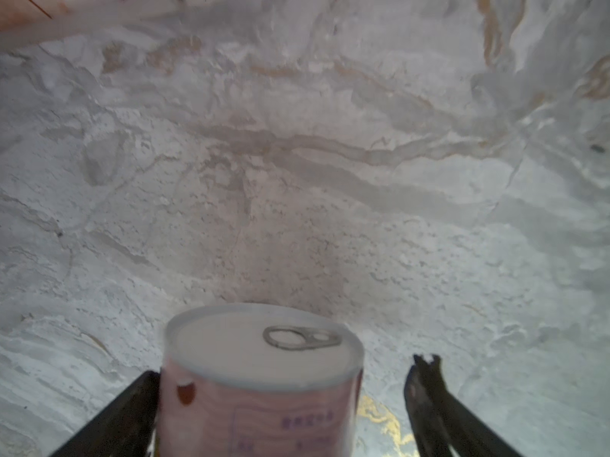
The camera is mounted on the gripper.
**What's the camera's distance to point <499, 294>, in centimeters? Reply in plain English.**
From the viewpoint of this photo, point <499, 294> is 13 cm away.

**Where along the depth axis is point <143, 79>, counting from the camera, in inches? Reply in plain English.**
The distance from the camera to point <143, 79> is 6 in.

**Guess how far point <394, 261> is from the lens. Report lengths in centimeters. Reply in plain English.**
Relative to the camera, point <394, 261> sits at a depth of 13 cm.

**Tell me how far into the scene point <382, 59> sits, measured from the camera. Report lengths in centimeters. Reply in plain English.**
From the viewpoint of this photo, point <382, 59> is 14 cm away.

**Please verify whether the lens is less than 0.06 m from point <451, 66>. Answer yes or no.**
no

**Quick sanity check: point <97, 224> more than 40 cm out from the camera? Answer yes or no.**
no

